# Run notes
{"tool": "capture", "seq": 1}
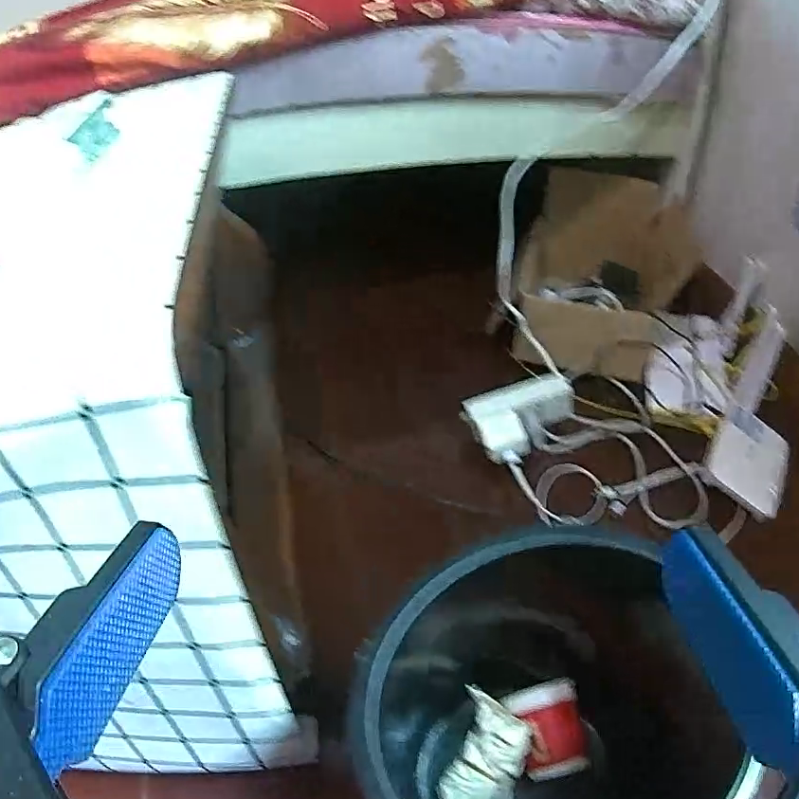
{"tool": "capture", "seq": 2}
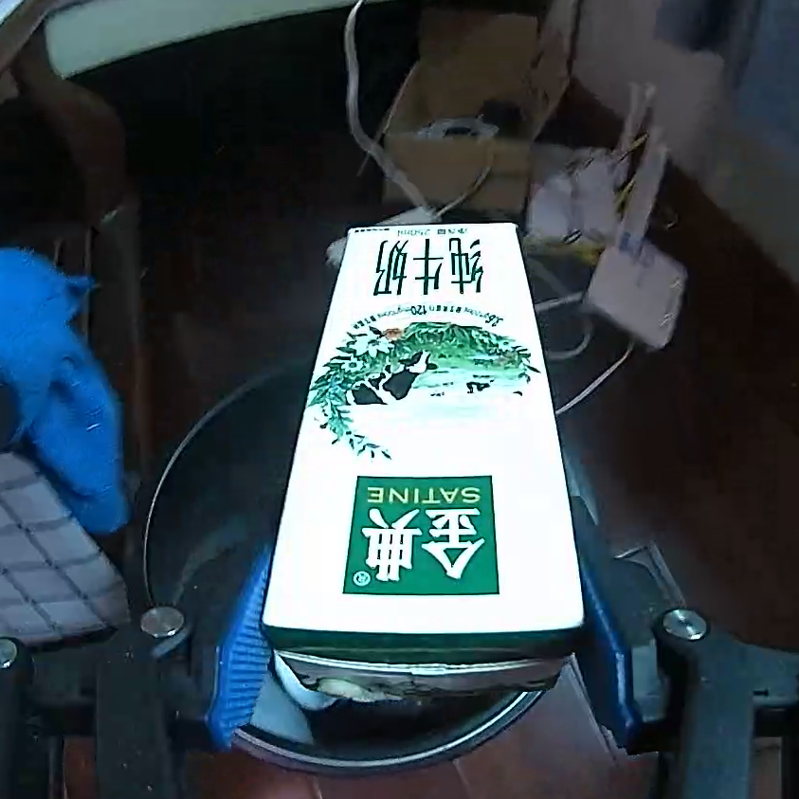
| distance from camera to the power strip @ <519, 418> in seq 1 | 702 mm |
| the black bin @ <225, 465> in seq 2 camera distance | 347 mm |
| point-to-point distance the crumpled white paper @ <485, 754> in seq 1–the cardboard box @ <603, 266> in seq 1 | 792 mm |
